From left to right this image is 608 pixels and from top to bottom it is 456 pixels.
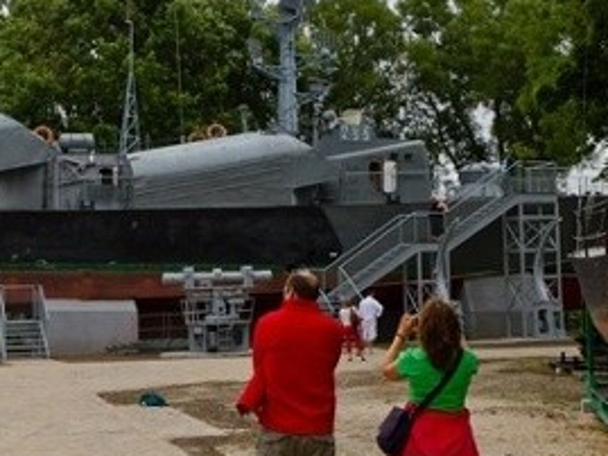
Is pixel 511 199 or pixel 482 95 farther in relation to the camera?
pixel 482 95

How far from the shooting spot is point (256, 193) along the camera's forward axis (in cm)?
3779

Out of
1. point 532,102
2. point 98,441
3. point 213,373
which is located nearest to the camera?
point 98,441

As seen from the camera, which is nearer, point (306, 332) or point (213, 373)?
point (306, 332)

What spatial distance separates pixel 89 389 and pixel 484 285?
18943mm

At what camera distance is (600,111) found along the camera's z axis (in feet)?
95.3

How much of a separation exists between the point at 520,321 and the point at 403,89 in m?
23.0

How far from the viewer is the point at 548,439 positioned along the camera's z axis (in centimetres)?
1437

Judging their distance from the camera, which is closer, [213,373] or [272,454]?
[272,454]

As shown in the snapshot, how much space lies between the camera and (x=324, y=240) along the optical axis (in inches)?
1451

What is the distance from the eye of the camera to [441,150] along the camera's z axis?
60408mm

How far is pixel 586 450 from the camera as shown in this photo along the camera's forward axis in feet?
44.0

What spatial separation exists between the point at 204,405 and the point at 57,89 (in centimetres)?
3381

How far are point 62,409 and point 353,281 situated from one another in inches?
646

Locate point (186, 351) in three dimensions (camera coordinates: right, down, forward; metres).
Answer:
(-2.94, 3.08, 33.22)

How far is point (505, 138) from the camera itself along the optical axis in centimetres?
5888

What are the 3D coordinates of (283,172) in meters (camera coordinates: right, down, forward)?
(-0.58, -1.58, 37.84)

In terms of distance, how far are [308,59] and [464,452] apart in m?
43.6

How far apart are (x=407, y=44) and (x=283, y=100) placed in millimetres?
14457

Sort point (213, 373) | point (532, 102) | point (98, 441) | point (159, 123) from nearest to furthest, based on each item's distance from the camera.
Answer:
point (98, 441), point (213, 373), point (532, 102), point (159, 123)

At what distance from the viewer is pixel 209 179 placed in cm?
3767

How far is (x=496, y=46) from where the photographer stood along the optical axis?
182 feet

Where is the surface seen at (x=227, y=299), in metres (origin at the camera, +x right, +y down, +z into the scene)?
(-1.93, 1.79, 33.32)
